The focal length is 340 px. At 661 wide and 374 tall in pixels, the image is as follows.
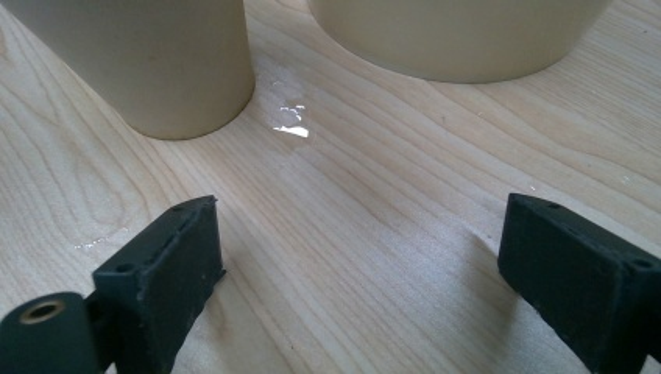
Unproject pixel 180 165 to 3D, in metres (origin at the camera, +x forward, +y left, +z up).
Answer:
(0.117, 0.052, 0.008)

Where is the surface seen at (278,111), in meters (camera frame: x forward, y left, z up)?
(0.129, 0.019, 0.029)

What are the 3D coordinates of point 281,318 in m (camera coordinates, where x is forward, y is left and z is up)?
(0.094, 0.013, -0.036)

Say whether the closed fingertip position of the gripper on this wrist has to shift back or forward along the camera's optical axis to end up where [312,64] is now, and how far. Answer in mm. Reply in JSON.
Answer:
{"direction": "forward", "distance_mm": 28}

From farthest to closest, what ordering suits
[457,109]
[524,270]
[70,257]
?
[457,109] > [70,257] > [524,270]

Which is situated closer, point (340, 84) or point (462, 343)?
point (462, 343)

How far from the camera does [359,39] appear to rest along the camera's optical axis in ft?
0.45

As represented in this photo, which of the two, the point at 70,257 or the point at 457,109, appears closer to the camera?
the point at 70,257

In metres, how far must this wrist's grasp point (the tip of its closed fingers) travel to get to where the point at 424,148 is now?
0.04

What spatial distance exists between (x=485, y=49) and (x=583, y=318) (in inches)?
3.70

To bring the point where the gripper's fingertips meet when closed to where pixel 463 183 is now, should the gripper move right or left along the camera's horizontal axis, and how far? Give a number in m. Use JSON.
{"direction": "right", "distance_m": 0.037}

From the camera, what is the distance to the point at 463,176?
116 millimetres

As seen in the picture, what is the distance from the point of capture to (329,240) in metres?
0.10

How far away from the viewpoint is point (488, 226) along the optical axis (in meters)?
0.11

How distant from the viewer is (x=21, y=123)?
12.6cm

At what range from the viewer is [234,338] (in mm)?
92

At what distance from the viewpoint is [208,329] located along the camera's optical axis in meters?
0.09

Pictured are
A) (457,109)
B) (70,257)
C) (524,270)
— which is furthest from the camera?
(457,109)

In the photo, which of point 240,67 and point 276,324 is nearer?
point 276,324

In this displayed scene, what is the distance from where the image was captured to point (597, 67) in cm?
14.1

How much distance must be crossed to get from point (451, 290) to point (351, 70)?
9.2 centimetres

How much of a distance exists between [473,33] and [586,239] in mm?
81

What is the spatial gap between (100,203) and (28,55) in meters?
0.09

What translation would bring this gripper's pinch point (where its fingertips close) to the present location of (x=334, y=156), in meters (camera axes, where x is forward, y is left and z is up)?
(0.007, 0.007, 0.019)

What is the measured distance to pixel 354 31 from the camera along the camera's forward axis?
135 mm

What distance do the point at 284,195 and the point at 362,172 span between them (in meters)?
0.03

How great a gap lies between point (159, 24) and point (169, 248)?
0.184 ft
